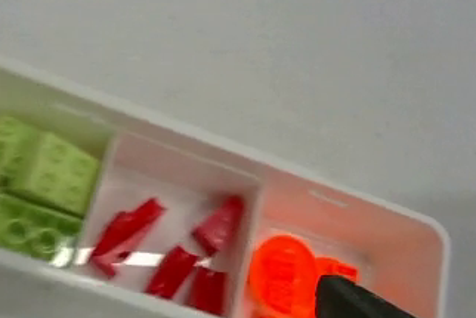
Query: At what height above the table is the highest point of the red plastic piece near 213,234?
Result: The top of the red plastic piece near 213,234 is 1.6 centimeters above the table.
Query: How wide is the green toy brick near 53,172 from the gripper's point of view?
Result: The green toy brick near 53,172 is roughly 4.1 centimeters across.
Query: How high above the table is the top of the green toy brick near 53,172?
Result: Measured up from the table, the highest point of the green toy brick near 53,172 is at 4.5 centimeters.
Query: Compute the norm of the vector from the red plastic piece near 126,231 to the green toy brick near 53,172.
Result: The red plastic piece near 126,231 and the green toy brick near 53,172 sit about 5.4 centimeters from each other.
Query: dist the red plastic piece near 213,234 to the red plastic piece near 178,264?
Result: The Euclidean distance from the red plastic piece near 213,234 to the red plastic piece near 178,264 measures 2.8 centimeters.
